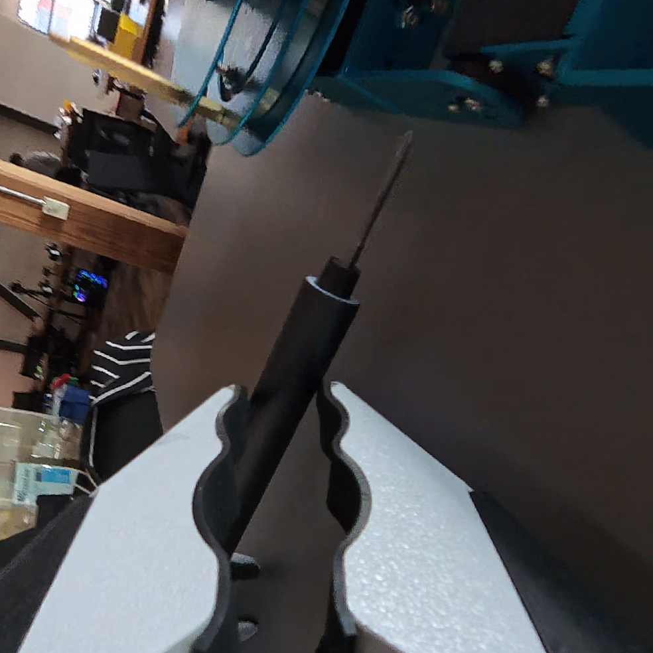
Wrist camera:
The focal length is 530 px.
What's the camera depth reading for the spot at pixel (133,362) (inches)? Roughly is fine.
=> Depth: 46 inches.
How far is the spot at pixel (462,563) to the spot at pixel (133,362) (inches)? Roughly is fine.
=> About 47 inches apart.
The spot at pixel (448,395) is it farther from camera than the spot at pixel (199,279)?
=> no
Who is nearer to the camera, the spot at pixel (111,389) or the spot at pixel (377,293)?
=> That would be the spot at pixel (377,293).
